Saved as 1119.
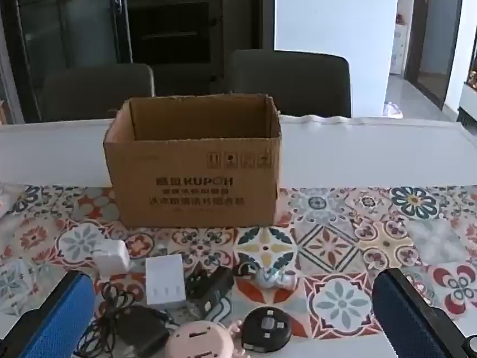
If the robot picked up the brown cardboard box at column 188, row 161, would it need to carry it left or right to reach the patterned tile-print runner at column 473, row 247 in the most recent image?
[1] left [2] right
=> 2
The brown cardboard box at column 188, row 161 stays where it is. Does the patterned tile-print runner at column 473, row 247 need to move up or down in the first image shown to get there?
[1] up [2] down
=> 1
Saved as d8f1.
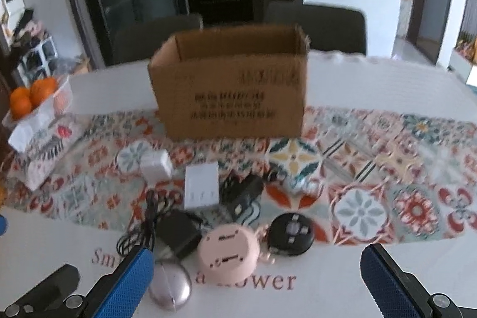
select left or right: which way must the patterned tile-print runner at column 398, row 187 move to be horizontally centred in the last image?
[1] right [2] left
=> 2
